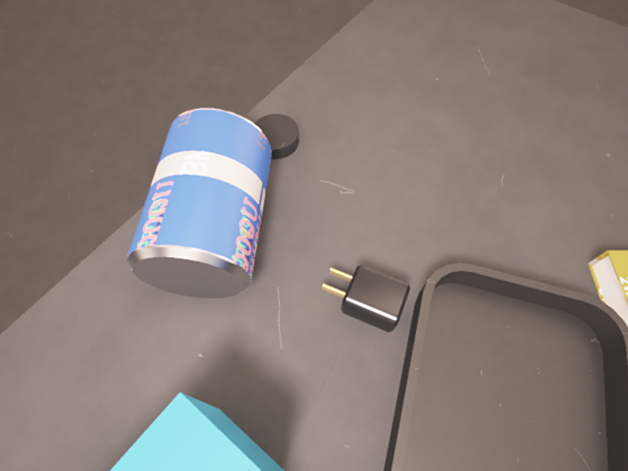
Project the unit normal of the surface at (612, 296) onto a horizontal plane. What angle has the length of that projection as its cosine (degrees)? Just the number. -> 0
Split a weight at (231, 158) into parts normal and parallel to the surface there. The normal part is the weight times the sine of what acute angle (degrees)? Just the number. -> 59
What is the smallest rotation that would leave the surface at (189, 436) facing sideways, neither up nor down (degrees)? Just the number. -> 90
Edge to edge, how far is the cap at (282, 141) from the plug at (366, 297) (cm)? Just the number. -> 11.4
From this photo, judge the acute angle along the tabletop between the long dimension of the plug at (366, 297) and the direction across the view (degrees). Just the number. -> 24
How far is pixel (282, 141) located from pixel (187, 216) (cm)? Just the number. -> 13.2
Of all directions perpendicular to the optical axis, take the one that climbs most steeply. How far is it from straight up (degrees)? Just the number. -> 62
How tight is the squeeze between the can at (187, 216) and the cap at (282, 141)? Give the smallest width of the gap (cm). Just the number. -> 1.7
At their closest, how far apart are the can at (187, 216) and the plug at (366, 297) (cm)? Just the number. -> 4.7
